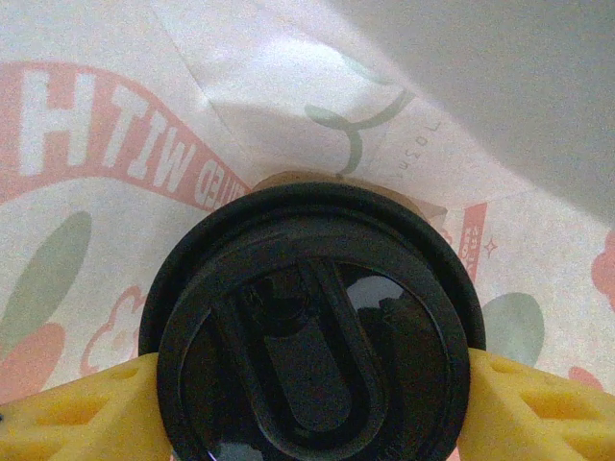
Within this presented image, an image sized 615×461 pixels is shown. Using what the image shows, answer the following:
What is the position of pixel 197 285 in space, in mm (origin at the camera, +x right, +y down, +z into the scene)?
(-23, 11, 77)

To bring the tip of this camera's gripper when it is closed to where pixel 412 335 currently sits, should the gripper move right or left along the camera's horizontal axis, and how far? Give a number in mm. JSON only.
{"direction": "right", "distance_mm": 21}

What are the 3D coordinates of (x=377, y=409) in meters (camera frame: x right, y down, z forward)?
(0.015, 0.039, 0.080)

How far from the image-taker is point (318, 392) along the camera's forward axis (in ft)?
0.267

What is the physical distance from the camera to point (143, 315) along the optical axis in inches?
3.68

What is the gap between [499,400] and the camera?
68mm

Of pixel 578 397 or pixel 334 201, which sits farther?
pixel 334 201

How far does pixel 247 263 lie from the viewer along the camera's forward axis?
0.077 metres

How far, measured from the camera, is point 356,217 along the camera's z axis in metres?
0.089

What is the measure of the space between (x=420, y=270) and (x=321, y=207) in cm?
2.8

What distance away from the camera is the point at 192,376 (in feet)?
0.263

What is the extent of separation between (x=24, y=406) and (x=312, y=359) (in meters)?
0.054

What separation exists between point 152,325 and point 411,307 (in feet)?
0.206

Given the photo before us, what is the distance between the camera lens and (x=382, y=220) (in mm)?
92

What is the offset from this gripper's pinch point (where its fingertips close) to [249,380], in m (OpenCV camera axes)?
(-0.014, -0.004, -0.014)

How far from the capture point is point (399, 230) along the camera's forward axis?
9.3cm

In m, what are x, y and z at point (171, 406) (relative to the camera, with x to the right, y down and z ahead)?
(-0.031, 0.039, 0.084)

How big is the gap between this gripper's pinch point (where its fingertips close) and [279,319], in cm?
2.3

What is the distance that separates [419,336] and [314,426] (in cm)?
3.1

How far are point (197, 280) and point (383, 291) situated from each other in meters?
0.040

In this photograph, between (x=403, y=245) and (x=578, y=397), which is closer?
(x=578, y=397)

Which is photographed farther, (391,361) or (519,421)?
(391,361)

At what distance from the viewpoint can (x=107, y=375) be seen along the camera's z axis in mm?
80
